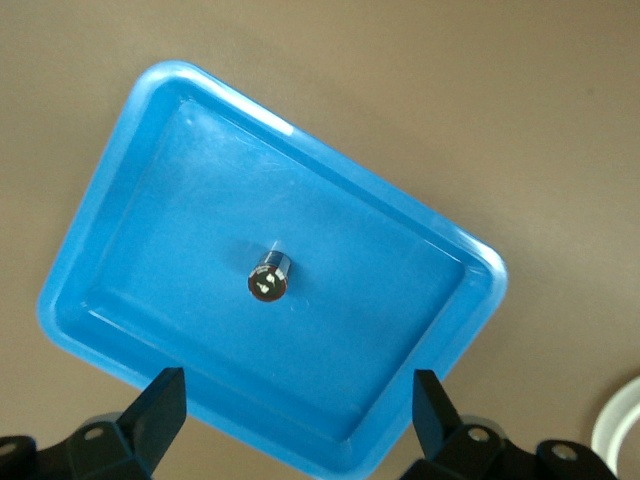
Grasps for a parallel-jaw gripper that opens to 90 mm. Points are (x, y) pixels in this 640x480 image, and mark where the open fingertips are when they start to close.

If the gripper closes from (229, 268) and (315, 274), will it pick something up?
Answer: Yes

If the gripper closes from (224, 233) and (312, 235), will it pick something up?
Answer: No

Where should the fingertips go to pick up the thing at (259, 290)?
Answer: [[243, 260], [300, 283]]

